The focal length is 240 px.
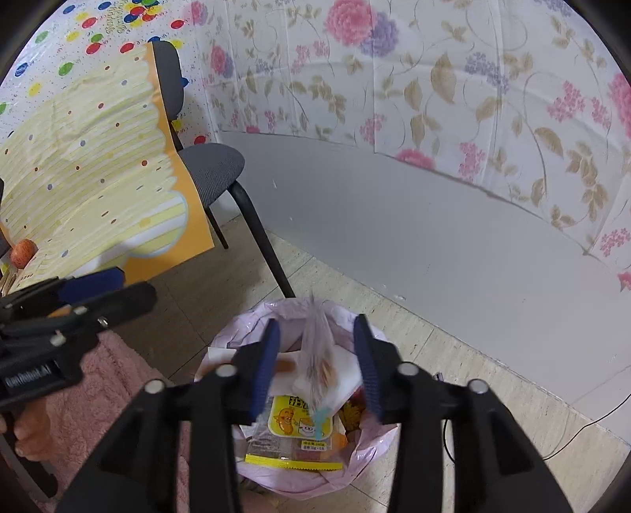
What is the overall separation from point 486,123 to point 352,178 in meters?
0.313

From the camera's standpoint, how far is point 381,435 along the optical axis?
21.5 centimetres

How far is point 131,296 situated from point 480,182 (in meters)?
0.448

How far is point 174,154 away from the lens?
43.6 centimetres

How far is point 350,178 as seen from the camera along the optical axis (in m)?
0.511

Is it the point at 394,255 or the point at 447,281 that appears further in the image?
the point at 394,255

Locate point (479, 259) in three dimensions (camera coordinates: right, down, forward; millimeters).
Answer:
(317, -13, 391)

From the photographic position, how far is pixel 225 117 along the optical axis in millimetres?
682

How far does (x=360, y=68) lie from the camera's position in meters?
0.321

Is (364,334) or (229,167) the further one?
(229,167)

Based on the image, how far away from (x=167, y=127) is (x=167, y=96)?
0.083 m

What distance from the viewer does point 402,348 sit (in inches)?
22.57

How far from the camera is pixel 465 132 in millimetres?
280

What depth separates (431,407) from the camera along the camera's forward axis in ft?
0.187

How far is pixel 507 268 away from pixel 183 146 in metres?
1.027

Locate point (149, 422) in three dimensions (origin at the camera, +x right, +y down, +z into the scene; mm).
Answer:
(-50, 47, 49)

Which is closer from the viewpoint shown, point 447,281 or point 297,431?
point 297,431
